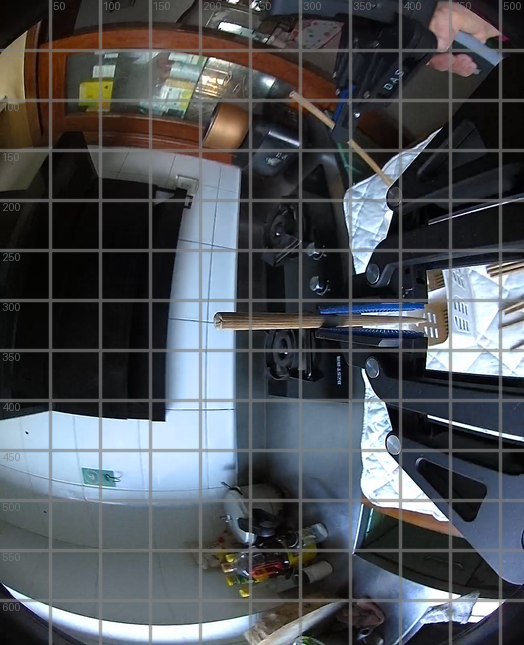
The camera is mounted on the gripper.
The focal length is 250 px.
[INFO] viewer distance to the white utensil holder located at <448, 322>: 22.0 cm.
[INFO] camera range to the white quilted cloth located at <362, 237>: 51.6 cm.
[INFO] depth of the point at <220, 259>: 100.2 cm.
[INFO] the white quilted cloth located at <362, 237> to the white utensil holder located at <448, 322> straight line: 35.4 cm.
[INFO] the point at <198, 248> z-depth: 96.8 cm.
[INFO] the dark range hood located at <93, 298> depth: 66.5 cm.
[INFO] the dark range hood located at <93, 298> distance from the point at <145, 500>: 74.5 cm.
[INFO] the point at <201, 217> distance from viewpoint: 99.9 cm.
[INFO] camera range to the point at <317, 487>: 58.3 cm.
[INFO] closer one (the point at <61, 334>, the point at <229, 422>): The point at <61, 334>.
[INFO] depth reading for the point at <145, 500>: 66.6 cm.
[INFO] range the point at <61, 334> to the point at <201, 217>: 73.4 cm.
